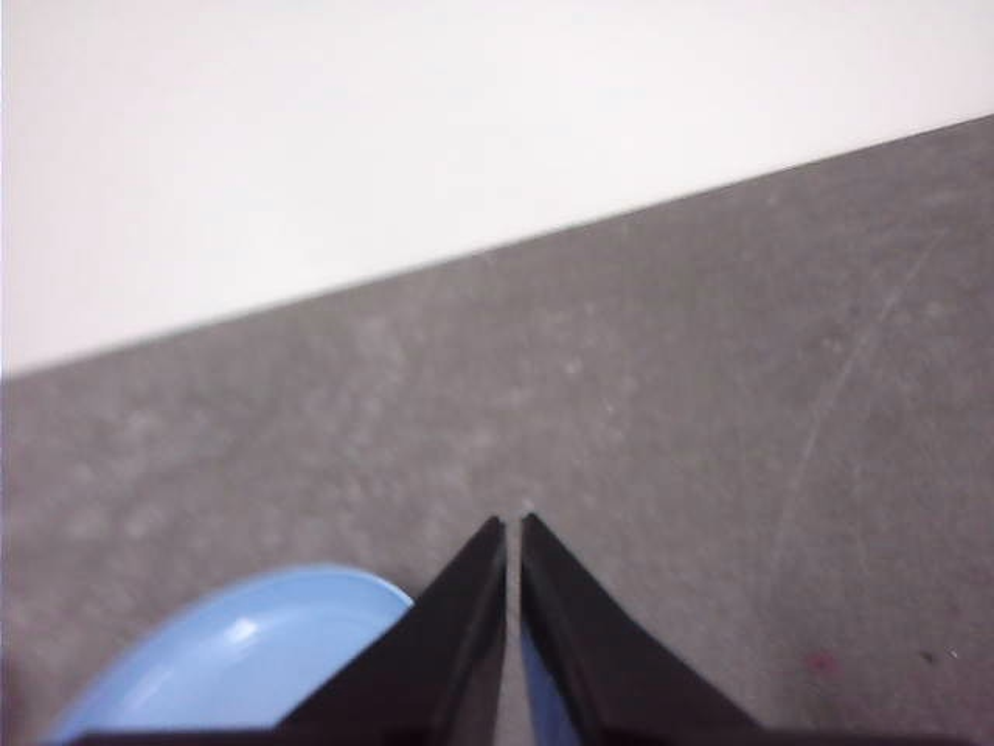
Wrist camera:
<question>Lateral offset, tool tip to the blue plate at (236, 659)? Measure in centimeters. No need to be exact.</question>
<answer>Something like 14 centimetres to the left.</answer>
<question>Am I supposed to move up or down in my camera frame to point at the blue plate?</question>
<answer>Should be down.</answer>
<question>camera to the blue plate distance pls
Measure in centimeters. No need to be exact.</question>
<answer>Maybe 35 centimetres.</answer>
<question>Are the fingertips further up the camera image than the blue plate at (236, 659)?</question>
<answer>Yes.</answer>
